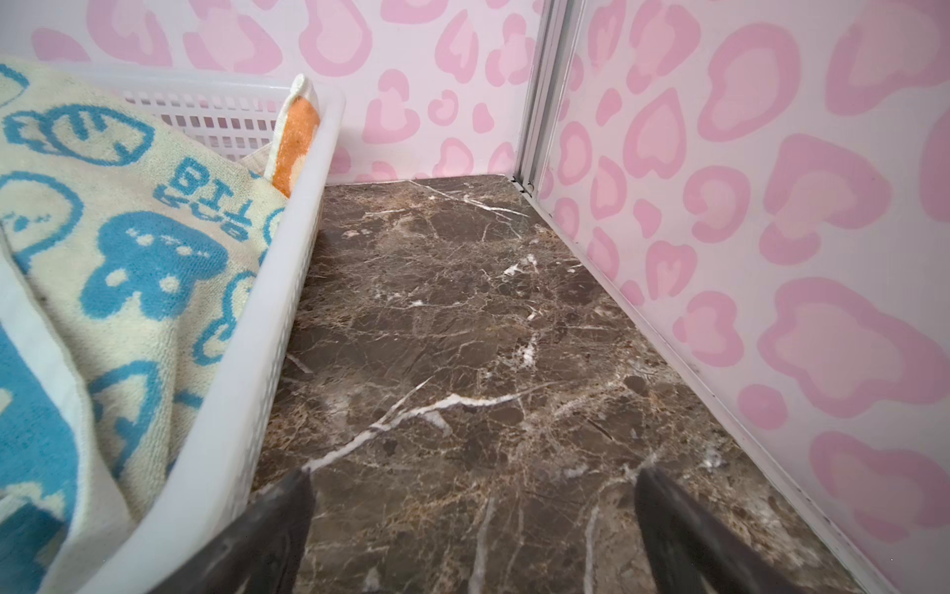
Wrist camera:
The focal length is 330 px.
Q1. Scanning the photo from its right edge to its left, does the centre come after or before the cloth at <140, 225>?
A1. before

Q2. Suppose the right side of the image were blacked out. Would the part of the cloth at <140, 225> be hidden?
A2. no

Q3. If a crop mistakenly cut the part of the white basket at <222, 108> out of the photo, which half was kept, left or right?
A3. right

